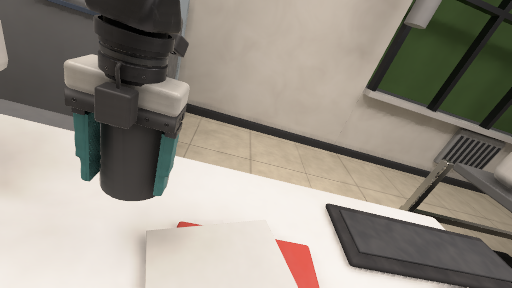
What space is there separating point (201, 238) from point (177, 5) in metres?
0.397

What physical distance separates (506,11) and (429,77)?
0.888 meters

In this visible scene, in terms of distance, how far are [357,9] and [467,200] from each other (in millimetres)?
2891

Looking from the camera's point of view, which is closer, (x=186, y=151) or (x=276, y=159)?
(x=186, y=151)

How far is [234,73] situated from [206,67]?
1.032 feet

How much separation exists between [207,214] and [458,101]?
4053 mm

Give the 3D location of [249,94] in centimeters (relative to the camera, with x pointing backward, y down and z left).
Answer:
(-267.3, -58.6, 7.7)

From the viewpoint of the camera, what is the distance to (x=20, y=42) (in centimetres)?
104.6

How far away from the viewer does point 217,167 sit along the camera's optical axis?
69.9cm

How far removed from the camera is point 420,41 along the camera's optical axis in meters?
2.789

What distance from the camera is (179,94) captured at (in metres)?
0.233

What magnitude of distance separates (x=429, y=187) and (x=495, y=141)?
2.548 m

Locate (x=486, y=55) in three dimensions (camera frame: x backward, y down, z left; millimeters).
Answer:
(-2892, -1133, -2950)

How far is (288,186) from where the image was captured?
729mm

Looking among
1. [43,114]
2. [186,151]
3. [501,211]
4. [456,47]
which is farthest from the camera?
[501,211]

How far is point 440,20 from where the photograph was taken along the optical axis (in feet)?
8.802

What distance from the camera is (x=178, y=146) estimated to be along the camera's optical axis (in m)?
2.037

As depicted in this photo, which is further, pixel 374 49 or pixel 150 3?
pixel 374 49

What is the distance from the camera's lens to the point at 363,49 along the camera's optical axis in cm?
246.7

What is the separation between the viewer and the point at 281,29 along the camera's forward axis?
7.708ft

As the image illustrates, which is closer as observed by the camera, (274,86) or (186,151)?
(186,151)

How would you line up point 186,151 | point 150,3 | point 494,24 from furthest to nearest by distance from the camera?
point 494,24 > point 186,151 > point 150,3

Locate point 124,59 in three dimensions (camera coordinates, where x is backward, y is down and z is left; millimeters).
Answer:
(-205, -77, 119)
